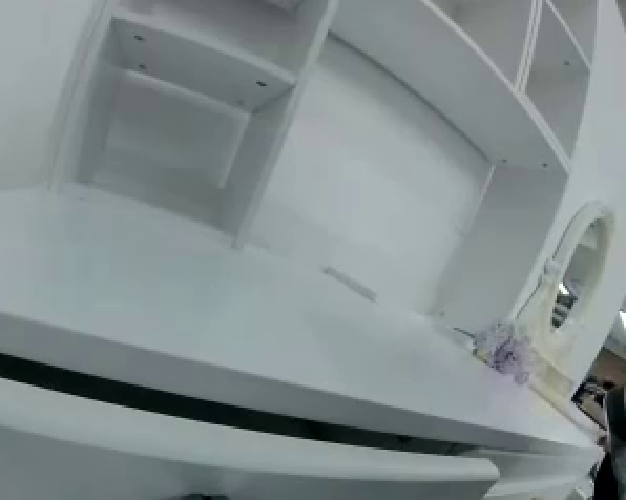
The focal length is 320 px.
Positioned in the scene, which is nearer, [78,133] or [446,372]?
[446,372]

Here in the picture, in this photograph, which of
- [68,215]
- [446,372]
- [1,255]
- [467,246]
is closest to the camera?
[1,255]

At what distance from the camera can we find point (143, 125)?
570mm

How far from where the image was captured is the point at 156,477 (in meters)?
0.073

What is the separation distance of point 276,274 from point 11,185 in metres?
0.578

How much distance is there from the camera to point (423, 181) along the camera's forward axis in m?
0.900

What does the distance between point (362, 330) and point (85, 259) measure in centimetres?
22.3

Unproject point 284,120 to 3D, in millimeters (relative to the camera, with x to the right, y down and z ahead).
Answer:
(-32, -178, 452)

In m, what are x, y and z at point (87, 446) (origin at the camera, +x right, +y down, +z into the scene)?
(-0.064, 0.056, 0.064)

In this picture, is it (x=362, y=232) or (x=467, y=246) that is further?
(x=467, y=246)

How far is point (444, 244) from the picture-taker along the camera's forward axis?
0.980m

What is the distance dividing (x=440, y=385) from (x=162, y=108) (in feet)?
2.097

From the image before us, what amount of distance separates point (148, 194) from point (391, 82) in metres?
0.625

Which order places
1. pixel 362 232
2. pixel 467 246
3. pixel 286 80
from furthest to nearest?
pixel 467 246 > pixel 362 232 > pixel 286 80

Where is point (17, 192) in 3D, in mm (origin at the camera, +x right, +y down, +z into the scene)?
(-288, -83, 242)

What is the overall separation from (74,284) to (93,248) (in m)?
0.069

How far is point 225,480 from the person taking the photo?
0.272 ft

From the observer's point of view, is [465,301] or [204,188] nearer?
[204,188]

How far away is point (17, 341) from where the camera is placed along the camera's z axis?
0.065 meters

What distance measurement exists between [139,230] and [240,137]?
0.436 m

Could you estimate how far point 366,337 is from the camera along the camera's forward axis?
261 millimetres

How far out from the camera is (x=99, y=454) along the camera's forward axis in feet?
0.214

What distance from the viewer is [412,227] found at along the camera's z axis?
91.3cm
